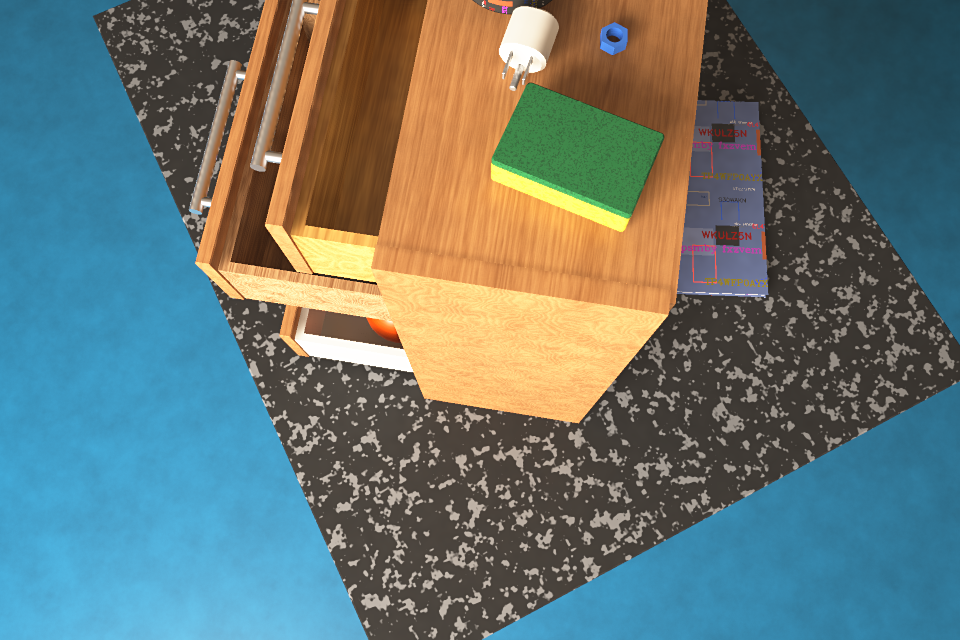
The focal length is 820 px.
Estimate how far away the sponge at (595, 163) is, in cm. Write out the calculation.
True size ≈ 8.6 cm
Edges: (506, 127), (644, 183)
Size in pixels = √((644 − 506)² + (183 − 127)²) = 149 px
Depth = focal length × true size / size in pixels = 820 × 8.6 / 149 = 47.3 cm
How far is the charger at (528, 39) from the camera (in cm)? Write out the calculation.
True size ≈ 5.1 cm
Edges: (510, 89), (540, 9)
Size in pixels = √((540 − 510)² + (89 − 9)²) = 85 px
Depth = focal length × true size / size in pixels = 820 × 5.1 / 85 = 49.2 cm
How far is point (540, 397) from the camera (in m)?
0.806
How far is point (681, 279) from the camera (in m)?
0.957
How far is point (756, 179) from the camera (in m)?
0.989
